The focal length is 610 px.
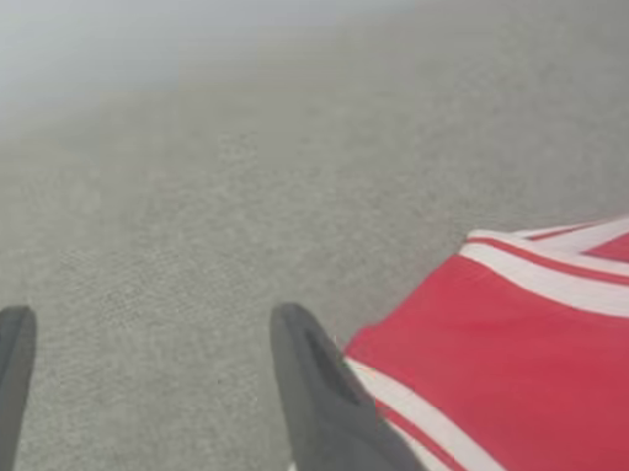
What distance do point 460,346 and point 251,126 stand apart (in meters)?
0.170

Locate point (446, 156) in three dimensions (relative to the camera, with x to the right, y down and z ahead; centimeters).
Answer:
(6.1, -3.7, 31.5)

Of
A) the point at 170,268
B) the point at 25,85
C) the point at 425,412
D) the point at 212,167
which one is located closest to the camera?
the point at 425,412

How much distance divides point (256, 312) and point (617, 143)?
195mm

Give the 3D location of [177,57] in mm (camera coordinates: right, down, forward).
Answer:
(-125, -165, 555)

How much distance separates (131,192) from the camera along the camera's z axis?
0.298m

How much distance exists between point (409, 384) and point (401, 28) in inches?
10.33

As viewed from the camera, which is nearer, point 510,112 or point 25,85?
point 510,112

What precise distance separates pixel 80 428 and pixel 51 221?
0.118 metres

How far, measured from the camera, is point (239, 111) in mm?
347

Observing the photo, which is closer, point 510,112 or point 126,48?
point 510,112

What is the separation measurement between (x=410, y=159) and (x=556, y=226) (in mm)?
71

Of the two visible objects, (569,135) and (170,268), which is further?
(569,135)

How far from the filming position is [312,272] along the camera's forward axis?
264 mm

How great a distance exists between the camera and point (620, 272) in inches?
9.77

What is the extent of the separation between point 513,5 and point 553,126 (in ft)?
0.423

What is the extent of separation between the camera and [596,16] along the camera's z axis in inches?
16.09

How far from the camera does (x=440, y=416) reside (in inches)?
8.34

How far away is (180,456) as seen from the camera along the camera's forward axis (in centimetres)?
20.7

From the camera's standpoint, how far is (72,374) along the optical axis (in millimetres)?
225

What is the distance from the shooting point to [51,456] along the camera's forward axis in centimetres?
20.3

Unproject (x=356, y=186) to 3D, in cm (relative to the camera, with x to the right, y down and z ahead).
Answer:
(1.9, -2.3, 30.1)

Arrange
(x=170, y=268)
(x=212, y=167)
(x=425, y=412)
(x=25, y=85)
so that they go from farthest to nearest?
1. (x=25, y=85)
2. (x=212, y=167)
3. (x=170, y=268)
4. (x=425, y=412)
